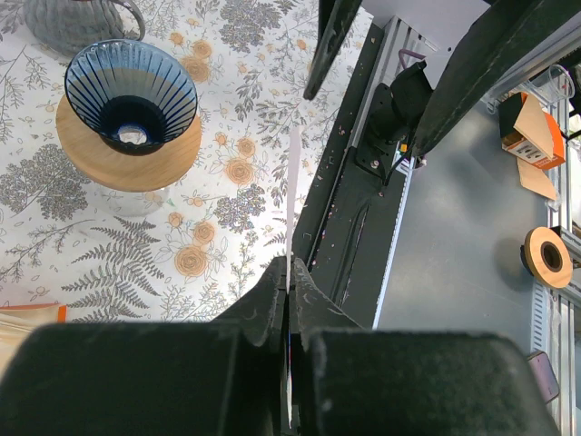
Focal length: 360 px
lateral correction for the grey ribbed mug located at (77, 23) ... Left.
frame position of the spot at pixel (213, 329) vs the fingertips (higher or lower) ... Lower.
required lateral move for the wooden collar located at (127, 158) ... Left.
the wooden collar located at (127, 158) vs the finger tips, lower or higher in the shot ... Higher.
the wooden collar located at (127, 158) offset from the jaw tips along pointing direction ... 16 cm.
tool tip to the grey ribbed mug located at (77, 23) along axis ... 37 cm.
